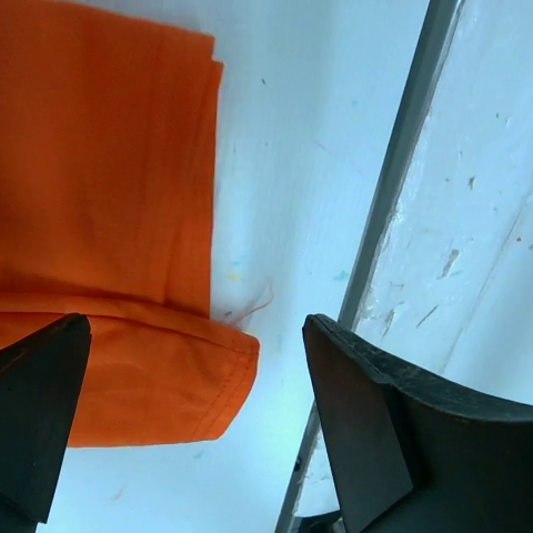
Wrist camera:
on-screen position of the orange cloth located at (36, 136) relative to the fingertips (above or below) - above
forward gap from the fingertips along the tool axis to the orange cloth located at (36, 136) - 2 inches
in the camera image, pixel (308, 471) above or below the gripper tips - below
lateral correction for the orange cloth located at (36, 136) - left
